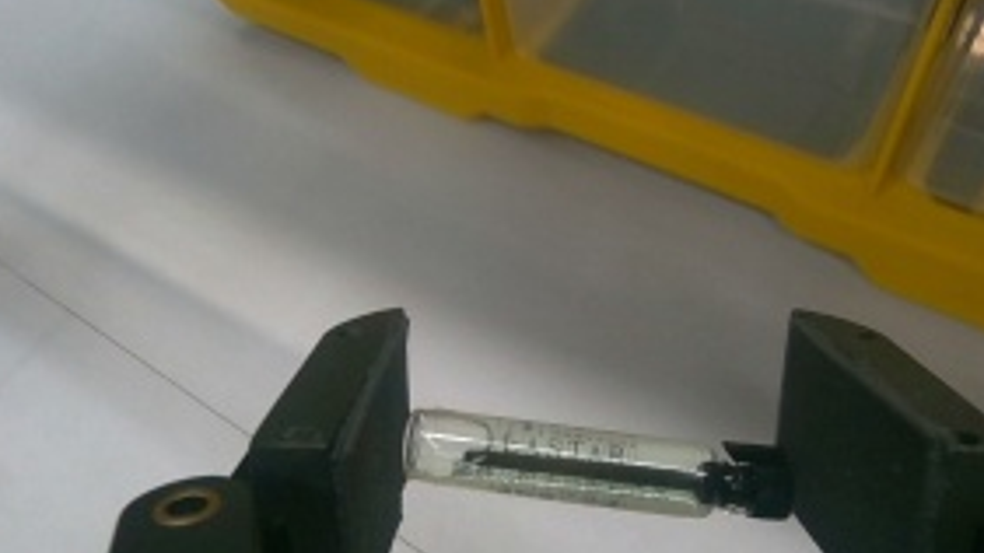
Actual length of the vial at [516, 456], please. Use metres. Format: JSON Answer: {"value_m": 0.034}
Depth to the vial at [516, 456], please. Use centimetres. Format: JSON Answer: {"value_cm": 8.5}
